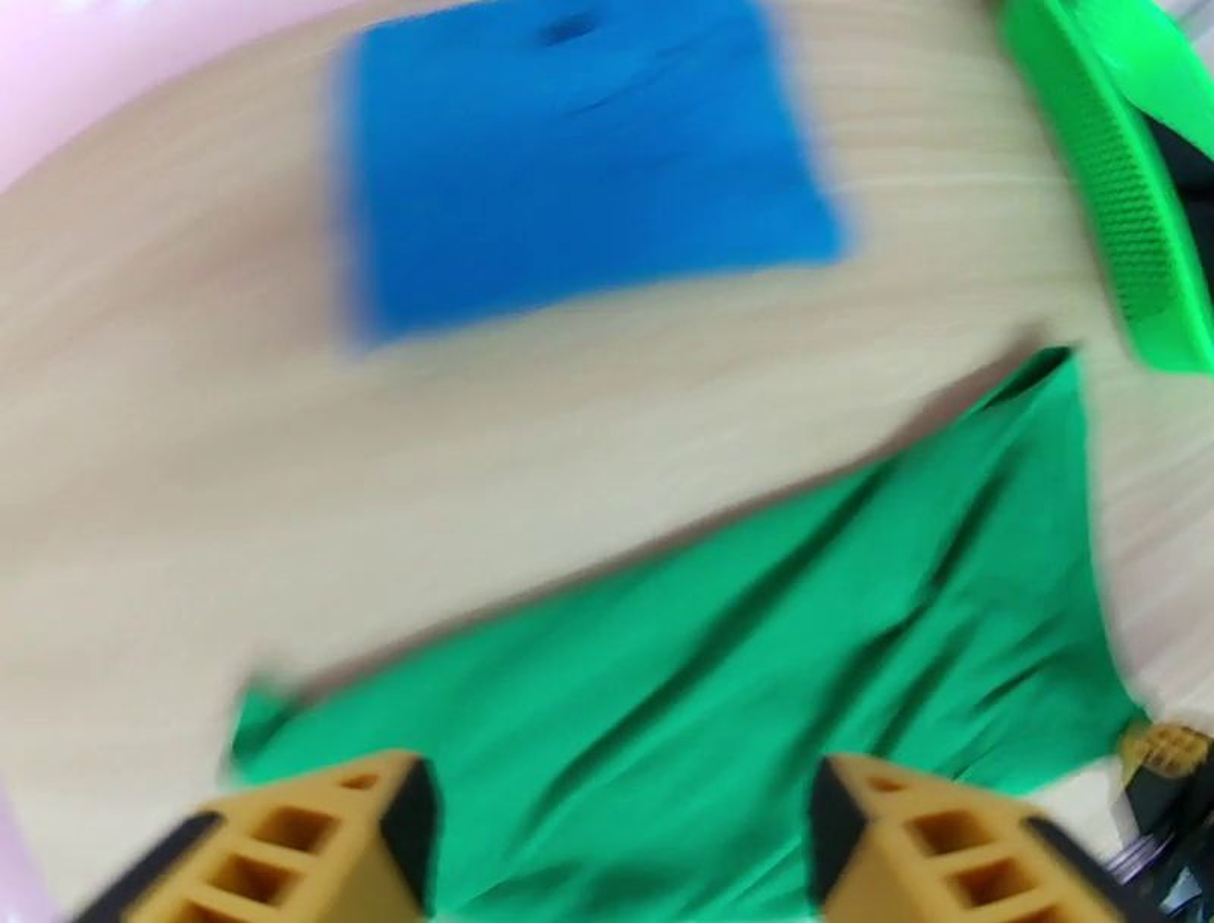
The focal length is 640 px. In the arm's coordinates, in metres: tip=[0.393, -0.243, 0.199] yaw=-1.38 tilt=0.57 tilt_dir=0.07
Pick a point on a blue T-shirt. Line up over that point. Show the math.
Blue T-shirt: pixel (578, 152)
Spot straight below the gripper: (584, 621)
Offset right in the image ≈ -0.006 m
Offset up in the image ≈ 0.216 m
Image right, in the arm's axes = (cos(yaw), sin(yaw)) = (cos(-1.38), sin(-1.38)) = (0.190, -0.982)
Image up, in the arm's axes = (-sin(yaw), cos(yaw)) = (0.982, 0.190)
Move = offset right × image right + offset up × image up = -0.006 × (0.190, -0.982) + 0.216 × (0.982, 0.190) = (0.211, 0.047) m
New position = tip + move = (0.393, -0.243) + (0.211, 0.047) = (0.604, -0.196) m
Distance to move = √(0.211² + 0.047²) = 0.216 m
Lined up already (within 0.02 m)? 0.216 ≥ 0.02, so no
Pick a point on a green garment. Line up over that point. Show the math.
Green garment: pixel (789, 652)
Spot straight below the gripper: (584, 621)
Offset right in the image ≈ 0.094 m
Offset up in the image ≈ -0.017 m
Image right, in the arm's axes = (cos(yaw), sin(yaw)) = (cos(-1.38), sin(-1.38)) = (0.190, -0.982)
Image up, in the arm's axes = (-sin(yaw), cos(yaw)) = (0.982, 0.190)
Move = offset right × image right + offset up × image up = 0.094 × (0.190, -0.982) + (-0.017) × (0.982, 0.190) = (0.001, -0.096) m
New position = tip + move = (0.393, -0.243) + (0.001, -0.096) = (0.394, -0.339) m
Distance to move = √(0.001² + (-0.096)²) = 0.096 m
Lined up already (within 0.02 m)? 0.096 ≥ 0.02, so no
